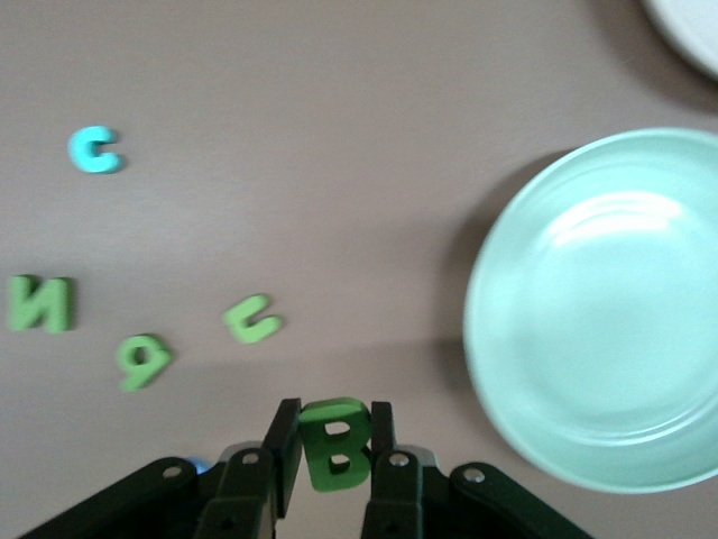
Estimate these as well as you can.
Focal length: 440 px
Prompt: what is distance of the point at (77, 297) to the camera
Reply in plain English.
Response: Close to 25.0 cm.

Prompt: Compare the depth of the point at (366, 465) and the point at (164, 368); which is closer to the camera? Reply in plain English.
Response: The point at (366, 465), it seems.

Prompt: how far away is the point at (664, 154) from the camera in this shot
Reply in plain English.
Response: Somewhere near 23.2 cm.

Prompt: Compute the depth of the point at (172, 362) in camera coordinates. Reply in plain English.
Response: 25.5 cm.

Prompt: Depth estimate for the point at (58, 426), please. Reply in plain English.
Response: Estimated at 25.8 cm.

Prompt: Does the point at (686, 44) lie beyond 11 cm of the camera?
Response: Yep

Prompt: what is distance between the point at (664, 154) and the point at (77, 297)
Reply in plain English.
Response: I get 33.7 cm.

